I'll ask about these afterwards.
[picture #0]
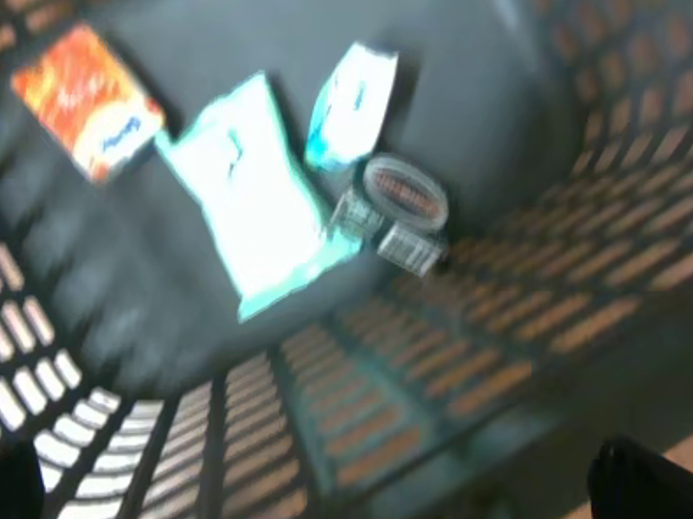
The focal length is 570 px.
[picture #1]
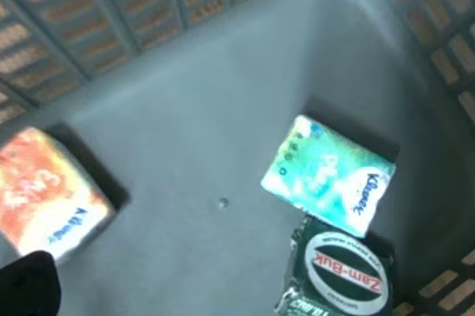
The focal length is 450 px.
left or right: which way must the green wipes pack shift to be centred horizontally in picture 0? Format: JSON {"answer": "right"}
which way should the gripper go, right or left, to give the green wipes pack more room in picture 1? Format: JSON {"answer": "left"}
